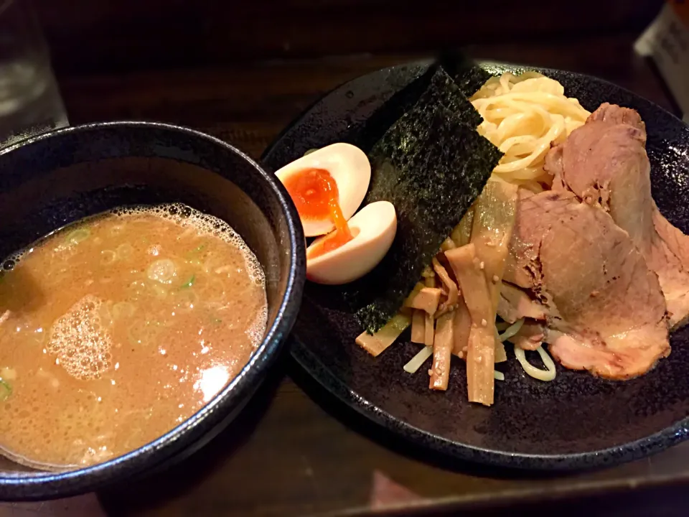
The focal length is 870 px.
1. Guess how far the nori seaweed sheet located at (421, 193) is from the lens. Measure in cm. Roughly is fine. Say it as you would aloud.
thirty-nine centimetres
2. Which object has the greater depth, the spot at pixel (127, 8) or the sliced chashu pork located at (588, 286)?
the spot at pixel (127, 8)
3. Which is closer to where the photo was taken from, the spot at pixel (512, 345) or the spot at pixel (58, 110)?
the spot at pixel (512, 345)
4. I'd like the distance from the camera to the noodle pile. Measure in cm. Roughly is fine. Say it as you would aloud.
forty-three centimetres
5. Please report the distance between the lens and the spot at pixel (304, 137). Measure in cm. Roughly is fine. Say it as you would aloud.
forty-two centimetres
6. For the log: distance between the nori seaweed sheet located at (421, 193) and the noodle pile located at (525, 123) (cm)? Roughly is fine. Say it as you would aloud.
eight centimetres
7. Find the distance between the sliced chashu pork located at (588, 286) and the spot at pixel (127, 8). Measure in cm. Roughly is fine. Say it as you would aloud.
twenty-six centimetres
